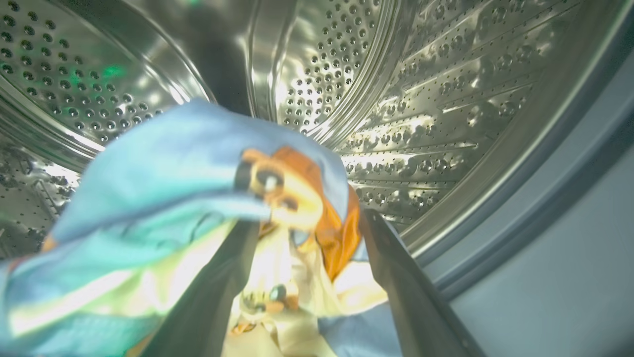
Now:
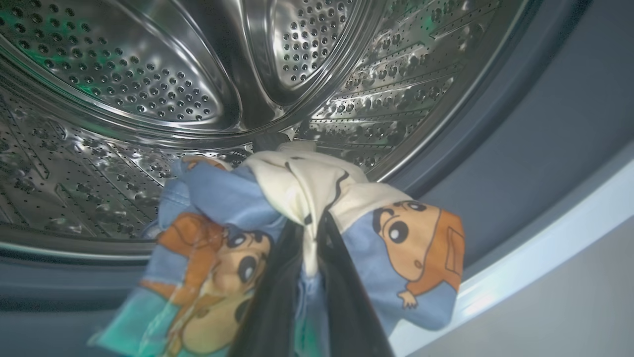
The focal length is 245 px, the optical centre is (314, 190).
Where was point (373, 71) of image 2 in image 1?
[376, 134]
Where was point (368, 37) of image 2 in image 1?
[373, 101]
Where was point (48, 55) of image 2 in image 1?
[33, 83]
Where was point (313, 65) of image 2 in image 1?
[315, 121]
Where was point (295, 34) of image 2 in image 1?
[300, 91]
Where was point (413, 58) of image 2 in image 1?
[418, 127]
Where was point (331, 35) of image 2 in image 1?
[336, 95]
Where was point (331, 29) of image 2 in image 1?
[336, 89]
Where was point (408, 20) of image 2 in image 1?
[415, 89]
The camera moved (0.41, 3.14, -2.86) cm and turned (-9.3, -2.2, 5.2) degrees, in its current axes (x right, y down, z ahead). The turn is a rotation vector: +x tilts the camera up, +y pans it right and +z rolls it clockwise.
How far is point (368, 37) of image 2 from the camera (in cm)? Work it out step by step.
Match in image 1: (373, 101)
Lens distortion: small
Corrected for the turn = (373, 101) rotated by (9.3, 2.2, -5.2) degrees = (377, 45)
Shift in x = 377 - 368 = 9 px, too small to triangulate
Estimated depth ≈ 36.4 cm
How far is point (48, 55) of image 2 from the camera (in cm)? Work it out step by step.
Match in image 1: (33, 83)
Lens distortion: too large to triangulate
Estimated depth ≈ 27.1 cm
